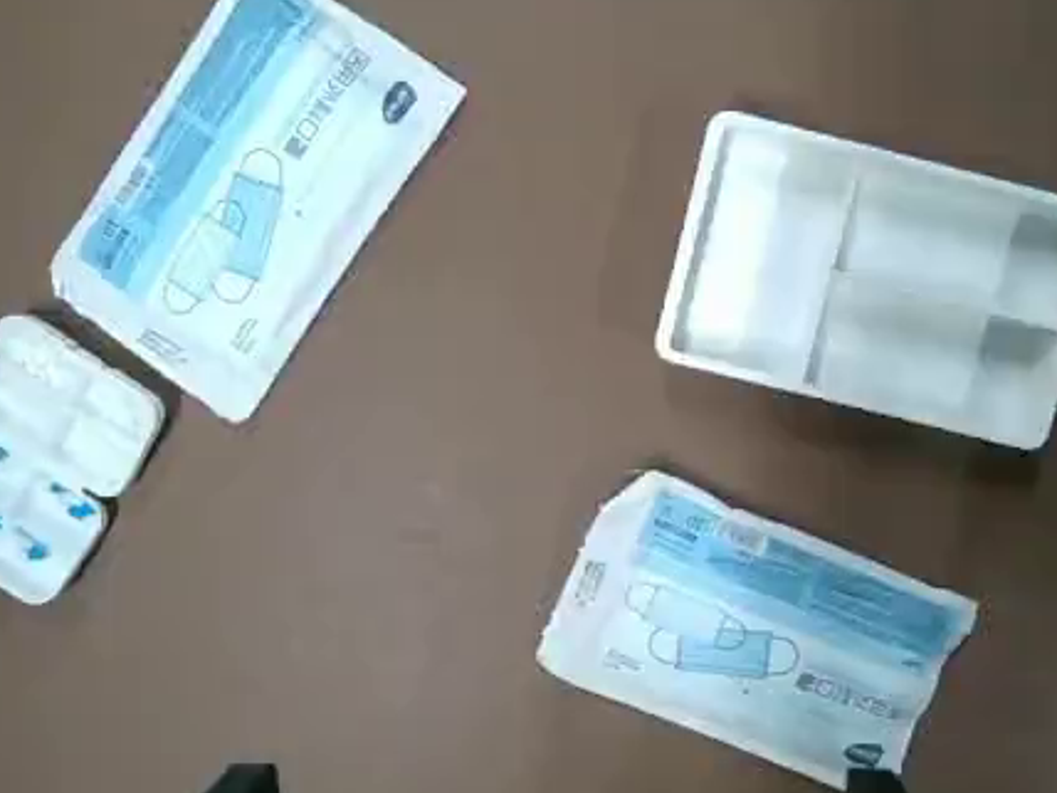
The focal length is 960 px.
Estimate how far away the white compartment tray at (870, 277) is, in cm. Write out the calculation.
Actual span ~ 14.4 cm
Edges: (852, 404), (913, 160)
Span in pixels = sqrt((913 - 852)**2 + (404 - 160)**2) = 252 px
Distance = focal length * actual span / span in pixels = 960 * 14.4 / 252 = 54.9 cm
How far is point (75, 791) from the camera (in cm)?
62.6
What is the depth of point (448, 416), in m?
0.592
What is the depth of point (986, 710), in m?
0.611
